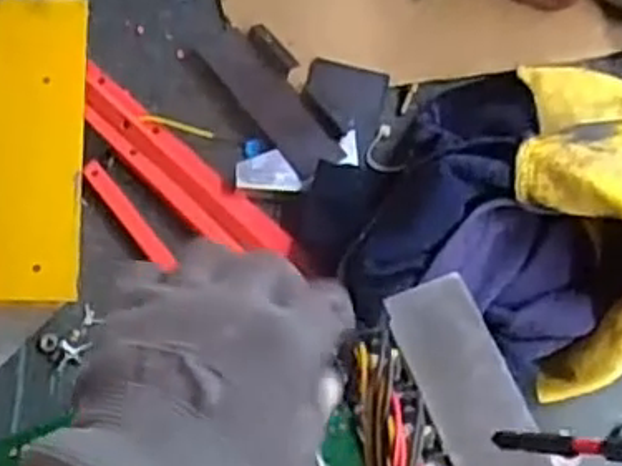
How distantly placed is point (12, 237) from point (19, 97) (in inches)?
3.83

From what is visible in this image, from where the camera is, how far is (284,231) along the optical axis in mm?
596

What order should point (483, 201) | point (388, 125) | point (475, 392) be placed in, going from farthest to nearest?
point (388, 125)
point (483, 201)
point (475, 392)

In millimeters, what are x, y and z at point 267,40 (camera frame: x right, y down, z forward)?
(-30, -130, 651)

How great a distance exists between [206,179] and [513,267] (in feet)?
0.636

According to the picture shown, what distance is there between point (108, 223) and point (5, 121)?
0.092m

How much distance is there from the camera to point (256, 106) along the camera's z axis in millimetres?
630

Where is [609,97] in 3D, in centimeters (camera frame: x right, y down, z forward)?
(17.7, -8.1, 60.1)

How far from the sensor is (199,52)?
2.125ft

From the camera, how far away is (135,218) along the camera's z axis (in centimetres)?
58.9

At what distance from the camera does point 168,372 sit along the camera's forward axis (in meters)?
0.297

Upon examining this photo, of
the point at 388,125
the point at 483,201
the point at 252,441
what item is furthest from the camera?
the point at 388,125

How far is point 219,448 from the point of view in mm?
287

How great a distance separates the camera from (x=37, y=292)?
0.557 meters

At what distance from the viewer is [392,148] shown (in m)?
0.638

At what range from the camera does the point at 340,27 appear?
663 mm

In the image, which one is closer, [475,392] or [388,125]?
[475,392]

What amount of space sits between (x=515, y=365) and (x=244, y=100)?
243 mm

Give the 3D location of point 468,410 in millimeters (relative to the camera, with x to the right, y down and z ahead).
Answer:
(71, 81, 439)

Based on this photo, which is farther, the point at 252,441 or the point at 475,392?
the point at 475,392

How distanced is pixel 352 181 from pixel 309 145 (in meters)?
0.046

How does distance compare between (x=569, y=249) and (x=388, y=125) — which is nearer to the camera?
(x=569, y=249)

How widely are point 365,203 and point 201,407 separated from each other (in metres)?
0.316
